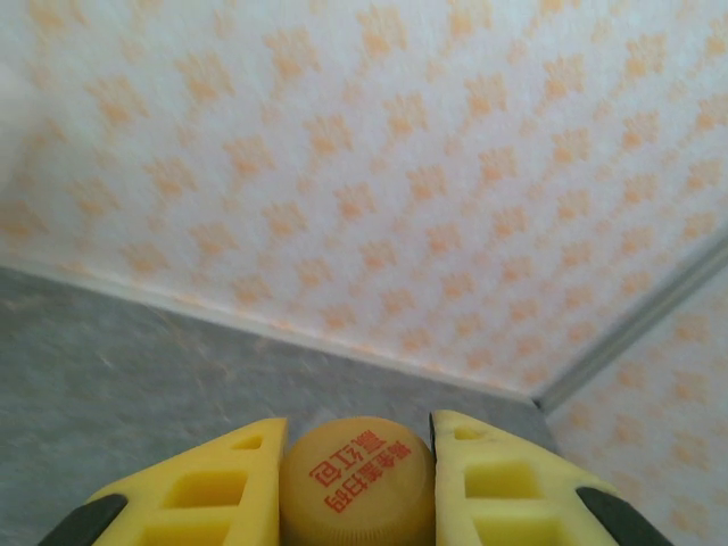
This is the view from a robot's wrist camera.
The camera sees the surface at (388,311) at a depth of 0.701 m.
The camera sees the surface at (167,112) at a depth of 0.477 m.
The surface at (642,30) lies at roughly 0.496 m from the camera.
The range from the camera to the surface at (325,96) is 0.491 m.
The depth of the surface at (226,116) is 0.489 m.
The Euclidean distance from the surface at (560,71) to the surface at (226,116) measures 0.383 m.
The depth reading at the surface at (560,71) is 0.512 m.
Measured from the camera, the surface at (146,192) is 0.527 m away.
